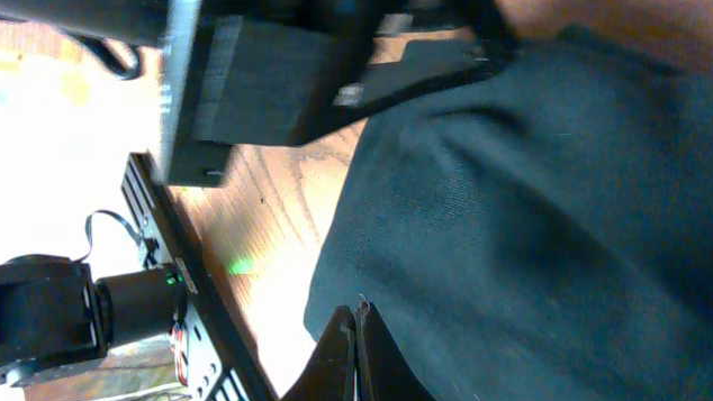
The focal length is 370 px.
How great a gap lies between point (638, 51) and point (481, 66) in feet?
0.249

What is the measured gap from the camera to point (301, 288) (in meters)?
0.270

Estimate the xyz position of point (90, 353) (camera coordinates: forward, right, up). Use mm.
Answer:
(277, -206, -118)

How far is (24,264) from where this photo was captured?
0.862 feet

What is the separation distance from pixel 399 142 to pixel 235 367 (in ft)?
0.794

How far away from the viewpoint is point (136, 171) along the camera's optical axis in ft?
1.423

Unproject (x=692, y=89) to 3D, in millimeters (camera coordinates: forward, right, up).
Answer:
(115, 106, 35)

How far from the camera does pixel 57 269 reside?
0.276 metres

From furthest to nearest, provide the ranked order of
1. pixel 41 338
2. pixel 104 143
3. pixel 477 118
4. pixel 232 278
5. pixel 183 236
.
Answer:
pixel 104 143
pixel 183 236
pixel 232 278
pixel 41 338
pixel 477 118

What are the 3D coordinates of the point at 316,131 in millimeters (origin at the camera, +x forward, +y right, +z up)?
(89, -10, 17)

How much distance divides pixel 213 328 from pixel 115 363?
8.6 cm

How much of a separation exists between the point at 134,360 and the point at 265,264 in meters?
0.155

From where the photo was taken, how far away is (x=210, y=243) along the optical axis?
35.7cm

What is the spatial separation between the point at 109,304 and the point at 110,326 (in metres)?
0.017

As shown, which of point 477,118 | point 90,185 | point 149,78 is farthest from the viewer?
point 90,185

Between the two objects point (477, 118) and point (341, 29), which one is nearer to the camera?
point (341, 29)

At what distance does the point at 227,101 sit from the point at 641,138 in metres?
0.129

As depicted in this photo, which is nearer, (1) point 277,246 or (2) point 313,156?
(2) point 313,156

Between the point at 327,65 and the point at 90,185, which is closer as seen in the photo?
the point at 327,65

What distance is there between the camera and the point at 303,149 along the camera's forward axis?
0.872 ft

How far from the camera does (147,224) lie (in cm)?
38.8

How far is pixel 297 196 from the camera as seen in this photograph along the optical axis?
27.1 centimetres

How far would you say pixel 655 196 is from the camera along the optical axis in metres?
0.118
